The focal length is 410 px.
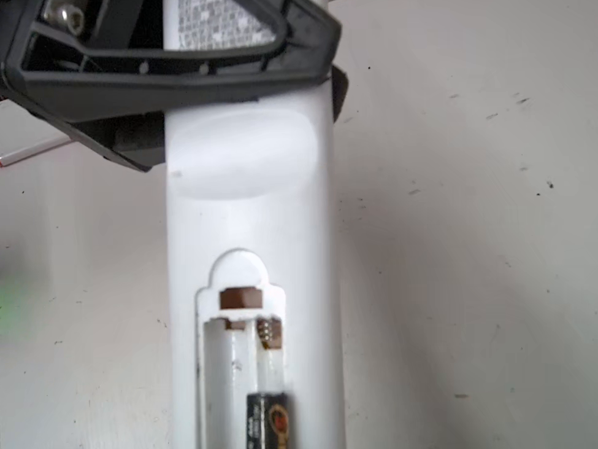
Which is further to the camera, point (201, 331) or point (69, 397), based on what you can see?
point (69, 397)

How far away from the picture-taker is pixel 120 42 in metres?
0.119

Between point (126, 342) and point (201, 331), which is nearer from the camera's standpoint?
point (201, 331)

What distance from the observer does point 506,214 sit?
34.2cm

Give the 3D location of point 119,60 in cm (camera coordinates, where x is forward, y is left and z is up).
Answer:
(10.8, 4.7, 3.9)

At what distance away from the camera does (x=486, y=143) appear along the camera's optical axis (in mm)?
388

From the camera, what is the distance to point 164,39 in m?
0.125

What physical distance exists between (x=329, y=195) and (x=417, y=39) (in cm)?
43.0

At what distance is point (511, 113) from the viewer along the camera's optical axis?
1.345 ft

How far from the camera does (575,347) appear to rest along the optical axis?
27.9 centimetres

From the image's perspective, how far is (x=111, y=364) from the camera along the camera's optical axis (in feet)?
0.885

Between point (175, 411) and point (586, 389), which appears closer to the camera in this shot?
point (175, 411)

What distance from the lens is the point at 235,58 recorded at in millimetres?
108

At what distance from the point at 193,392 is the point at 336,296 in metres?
0.043

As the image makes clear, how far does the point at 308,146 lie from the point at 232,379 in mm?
60

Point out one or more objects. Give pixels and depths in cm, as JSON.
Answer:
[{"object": "battery", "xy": [267, 441], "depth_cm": 8.8}, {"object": "remote control", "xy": [249, 198], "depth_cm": 10.8}]

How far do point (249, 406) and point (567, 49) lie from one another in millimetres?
508

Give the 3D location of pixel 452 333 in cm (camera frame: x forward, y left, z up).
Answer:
(28.4, -10.3, -7.0)
